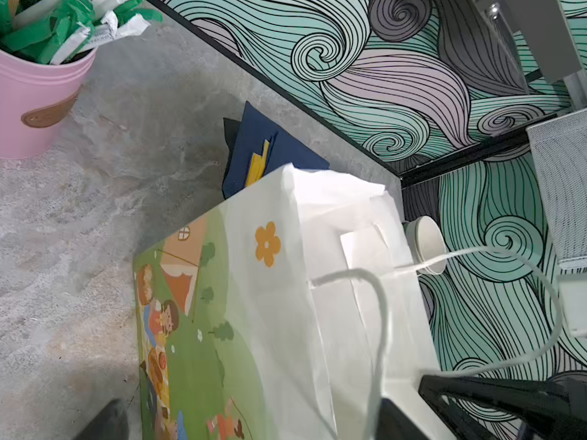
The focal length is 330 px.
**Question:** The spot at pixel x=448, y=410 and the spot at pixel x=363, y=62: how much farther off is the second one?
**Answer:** 41.9 cm

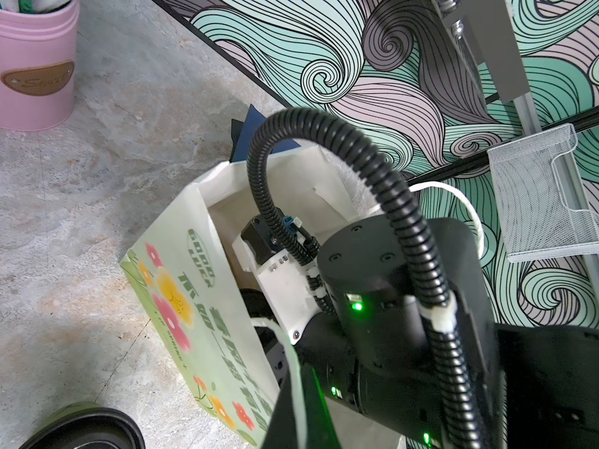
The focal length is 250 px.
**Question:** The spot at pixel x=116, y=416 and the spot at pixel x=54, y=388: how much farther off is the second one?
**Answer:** 5.4 cm

